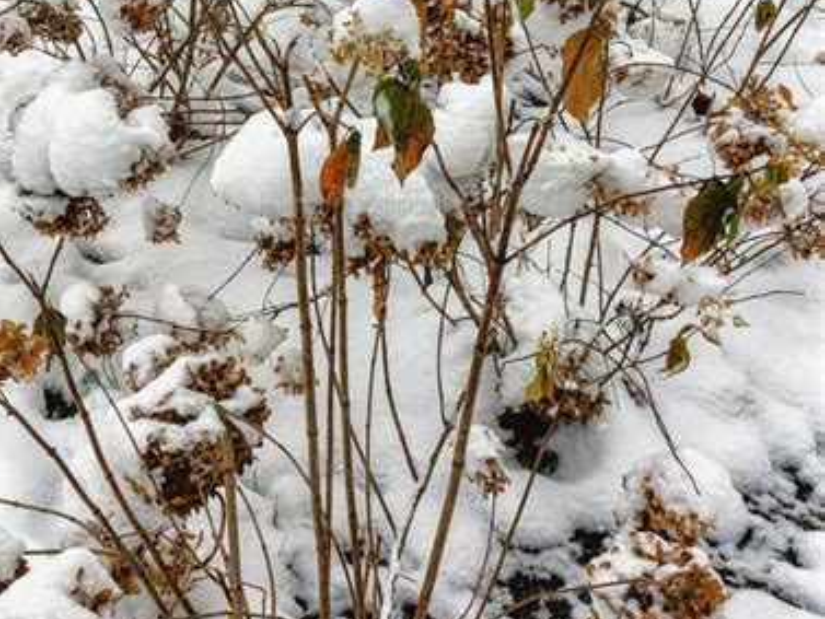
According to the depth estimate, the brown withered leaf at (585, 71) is 95.1 centimetres from the camera.
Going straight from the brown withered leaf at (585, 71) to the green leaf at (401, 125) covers 19.4 centimetres.
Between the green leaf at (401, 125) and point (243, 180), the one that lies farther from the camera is point (243, 180).
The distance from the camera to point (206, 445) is 111.5 centimetres.
